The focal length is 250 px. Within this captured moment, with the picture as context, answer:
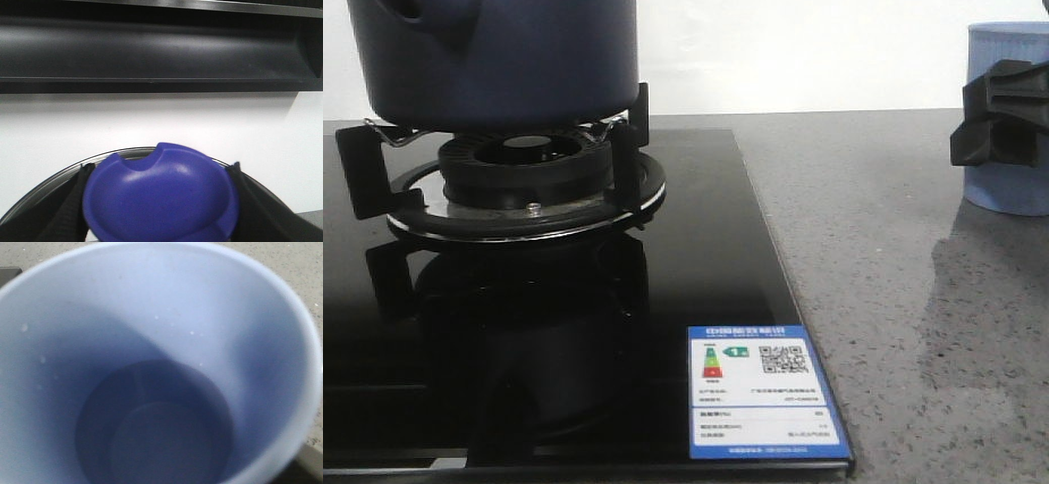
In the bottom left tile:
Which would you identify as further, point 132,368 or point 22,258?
point 22,258

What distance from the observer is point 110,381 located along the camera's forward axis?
130 mm

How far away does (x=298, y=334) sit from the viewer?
0.250 ft

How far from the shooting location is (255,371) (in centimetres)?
9.6

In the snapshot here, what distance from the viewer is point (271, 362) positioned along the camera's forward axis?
8.5 cm

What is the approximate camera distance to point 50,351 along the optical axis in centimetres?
9.6

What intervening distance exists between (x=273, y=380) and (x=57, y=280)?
0.276 ft

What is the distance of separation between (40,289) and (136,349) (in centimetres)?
5.2

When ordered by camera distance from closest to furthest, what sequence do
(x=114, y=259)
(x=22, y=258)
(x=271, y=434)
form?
(x=271, y=434) → (x=114, y=259) → (x=22, y=258)

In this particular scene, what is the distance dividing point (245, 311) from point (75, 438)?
0.092 meters

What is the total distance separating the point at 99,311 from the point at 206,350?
0.054 m

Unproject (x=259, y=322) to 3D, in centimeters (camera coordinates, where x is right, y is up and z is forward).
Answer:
(3.4, 1.2, 8.8)

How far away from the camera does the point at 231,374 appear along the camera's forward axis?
116mm

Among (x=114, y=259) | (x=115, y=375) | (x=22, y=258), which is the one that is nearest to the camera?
(x=114, y=259)

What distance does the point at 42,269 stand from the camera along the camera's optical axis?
87 mm

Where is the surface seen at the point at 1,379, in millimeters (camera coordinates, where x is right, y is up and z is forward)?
(-50, -7, 77)

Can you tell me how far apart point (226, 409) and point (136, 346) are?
56 mm

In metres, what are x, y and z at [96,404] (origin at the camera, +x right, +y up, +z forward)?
(-0.035, -0.024, 0.129)

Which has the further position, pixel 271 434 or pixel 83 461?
pixel 83 461

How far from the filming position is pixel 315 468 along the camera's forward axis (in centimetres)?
6.5

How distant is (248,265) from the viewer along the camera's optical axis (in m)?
0.087

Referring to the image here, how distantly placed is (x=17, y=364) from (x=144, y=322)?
55 millimetres

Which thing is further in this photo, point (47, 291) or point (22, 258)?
point (22, 258)
